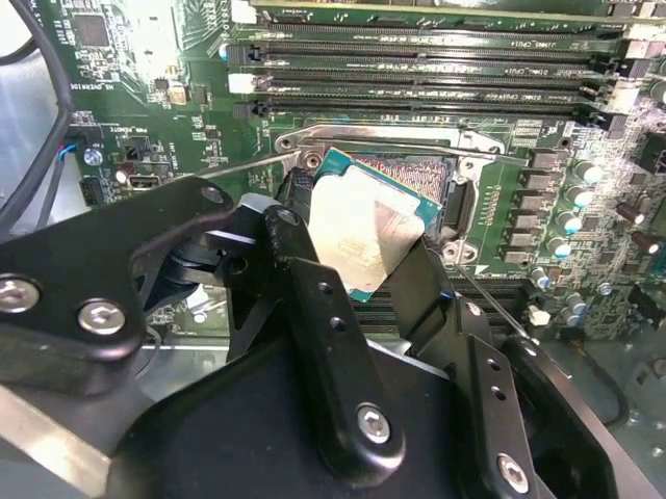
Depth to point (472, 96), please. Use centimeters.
17.2
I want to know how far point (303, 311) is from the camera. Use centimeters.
7.8
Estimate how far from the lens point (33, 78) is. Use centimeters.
18.0
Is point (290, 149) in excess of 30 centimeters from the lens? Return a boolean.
False
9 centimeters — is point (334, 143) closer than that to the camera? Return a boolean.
False
